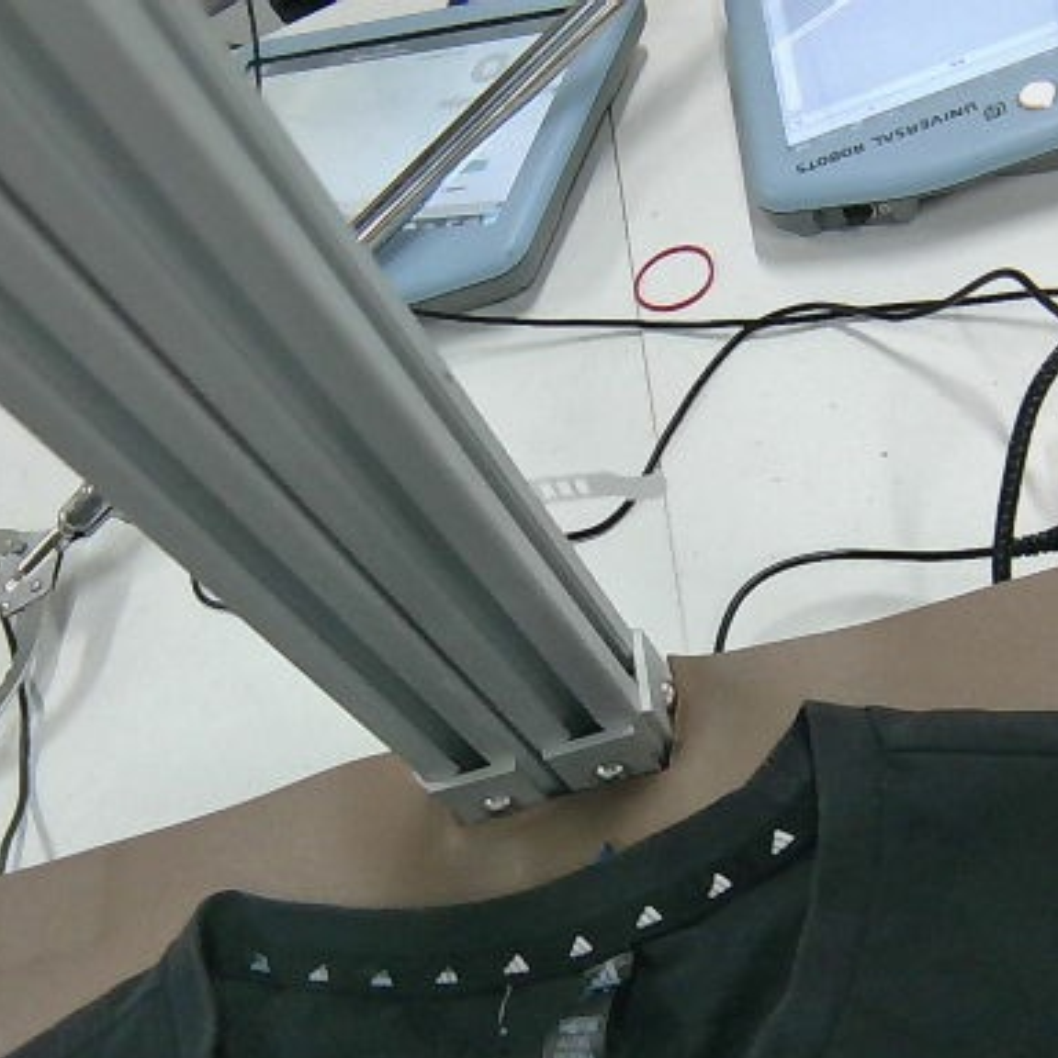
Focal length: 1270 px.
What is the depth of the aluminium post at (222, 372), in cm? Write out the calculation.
Physical span ≈ 6.5 cm
Edges: (107, 500), (349, 232)
Span in pixels = √((349 − 107)² + (500 − 232)²) = 361 px
Depth = focal length × physical span / span in pixels = 1270 × 6.5 / 361 = 22.9 cm
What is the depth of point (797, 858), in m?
0.31
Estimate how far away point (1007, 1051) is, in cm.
27.4
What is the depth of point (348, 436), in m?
0.23
